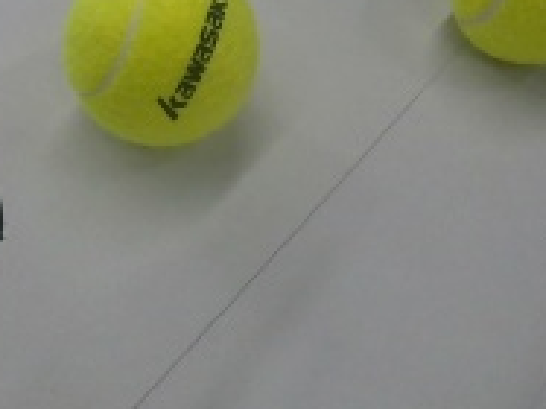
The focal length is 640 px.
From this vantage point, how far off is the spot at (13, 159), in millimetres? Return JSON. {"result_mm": 223}
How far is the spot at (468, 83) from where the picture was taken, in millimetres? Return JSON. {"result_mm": 269}
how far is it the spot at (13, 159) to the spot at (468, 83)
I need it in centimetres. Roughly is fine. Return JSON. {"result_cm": 18}
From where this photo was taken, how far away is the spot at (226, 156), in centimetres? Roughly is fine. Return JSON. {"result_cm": 23}
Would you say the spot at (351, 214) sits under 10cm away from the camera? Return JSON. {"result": false}
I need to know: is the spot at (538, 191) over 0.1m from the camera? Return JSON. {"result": true}
